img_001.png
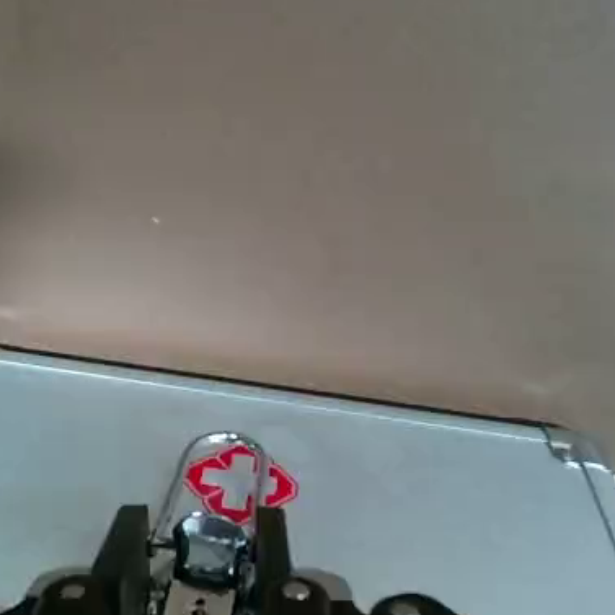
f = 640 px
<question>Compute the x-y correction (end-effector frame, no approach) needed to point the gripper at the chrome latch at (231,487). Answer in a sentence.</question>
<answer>Pointing the fingers straight at the chrome latch at (231,487) calls for a shift of 0.6 cm right and 0.1 cm up.</answer>
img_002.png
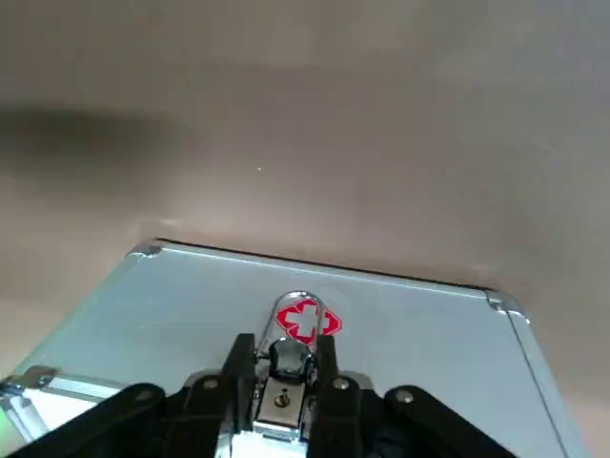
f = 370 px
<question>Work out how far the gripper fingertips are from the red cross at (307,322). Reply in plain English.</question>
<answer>Straight-line range from the fingertips to the red cross at (307,322): 3.4 cm.</answer>
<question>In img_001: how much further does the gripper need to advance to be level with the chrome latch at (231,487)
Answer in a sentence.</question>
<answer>Projected onto the approach axis, the distance from the fingertips to the chrome latch at (231,487) comes to 3.3 cm.</answer>
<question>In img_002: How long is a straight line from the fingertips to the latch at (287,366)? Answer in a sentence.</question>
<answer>The latch at (287,366) lies roughly 0.8 cm from the fingertips.</answer>
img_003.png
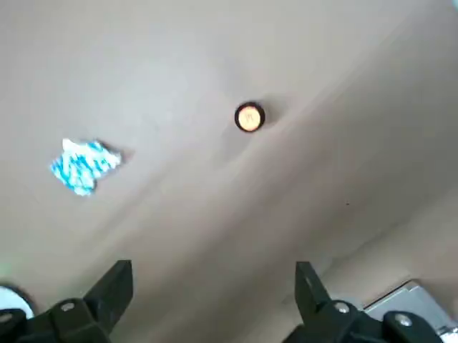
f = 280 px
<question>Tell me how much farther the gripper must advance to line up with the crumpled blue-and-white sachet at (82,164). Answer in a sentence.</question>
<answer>In the pointing direction, the distance still to close between the jaws and the crumpled blue-and-white sachet at (82,164) is 34.2 cm.</answer>
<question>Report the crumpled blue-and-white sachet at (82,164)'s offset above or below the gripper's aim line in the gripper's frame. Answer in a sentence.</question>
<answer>Measured in the wrist cam image, the crumpled blue-and-white sachet at (82,164)'s vertical distance from the end effector's aim line is 2.6 cm up.</answer>
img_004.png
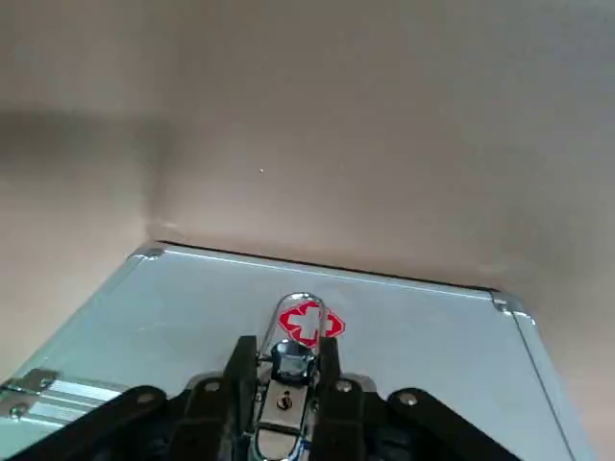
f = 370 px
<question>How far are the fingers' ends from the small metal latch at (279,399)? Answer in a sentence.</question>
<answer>The small metal latch at (279,399) lies roughly 1.8 cm from the fingertips.</answer>
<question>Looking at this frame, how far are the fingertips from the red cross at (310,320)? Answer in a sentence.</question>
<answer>Distance from the claw tips to the red cross at (310,320) is estimated at 3.7 cm.</answer>
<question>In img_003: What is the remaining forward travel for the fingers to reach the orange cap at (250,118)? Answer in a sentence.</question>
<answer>Projected onto the approach axis, the distance from the fingertips to the orange cap at (250,118) comes to 23.9 cm.</answer>
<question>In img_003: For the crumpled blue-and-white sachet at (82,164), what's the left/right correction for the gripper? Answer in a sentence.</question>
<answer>To line the gripper up with the crumpled blue-and-white sachet at (82,164), it needs to move 26.3 cm left.</answer>
